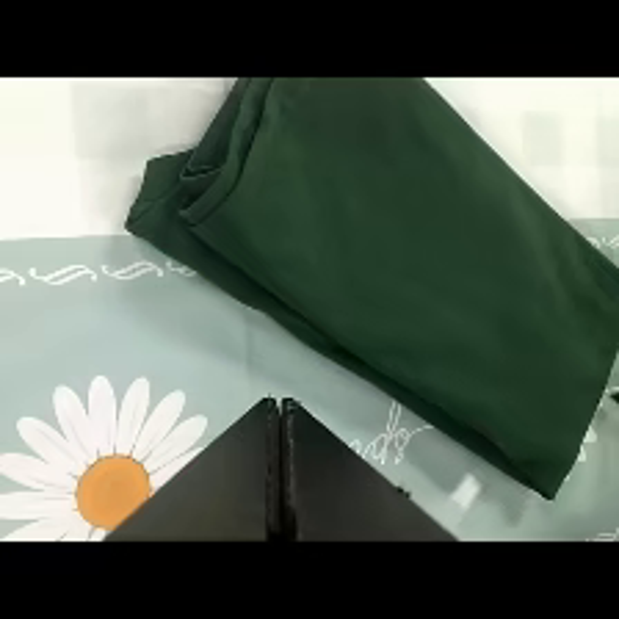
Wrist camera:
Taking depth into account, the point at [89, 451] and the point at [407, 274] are 0.21 m apart.
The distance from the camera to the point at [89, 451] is 0.34 m.
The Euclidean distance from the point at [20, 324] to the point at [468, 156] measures 0.29 m.
